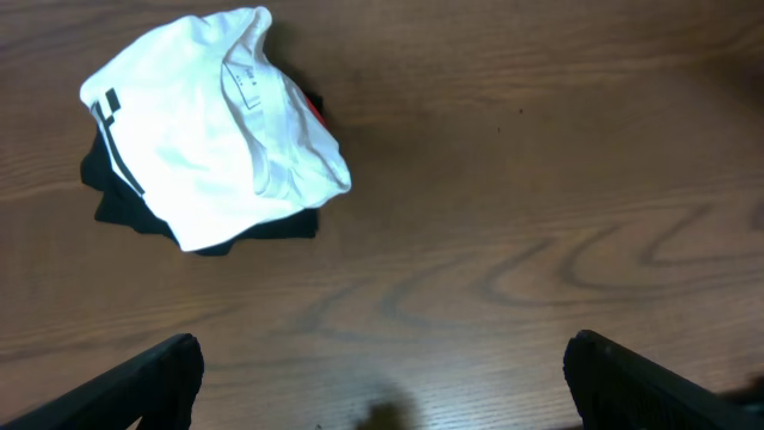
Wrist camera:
fingertip-to-white cloth at <227, 149> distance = 29.8 centimeters
